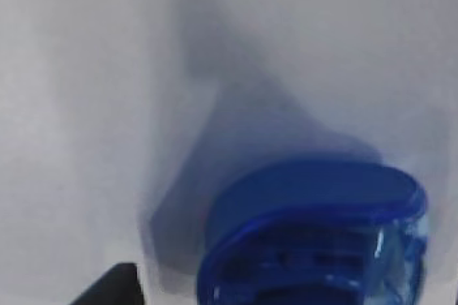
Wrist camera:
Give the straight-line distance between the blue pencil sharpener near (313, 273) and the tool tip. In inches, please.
0.5 in.

